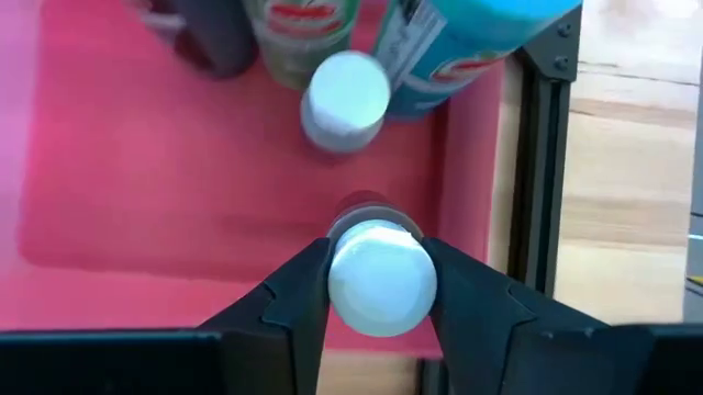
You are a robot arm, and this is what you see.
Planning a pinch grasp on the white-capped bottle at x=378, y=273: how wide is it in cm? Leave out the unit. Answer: 2.6
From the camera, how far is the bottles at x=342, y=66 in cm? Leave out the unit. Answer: 11.8
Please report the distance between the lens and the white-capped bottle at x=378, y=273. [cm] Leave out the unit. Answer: 8.7
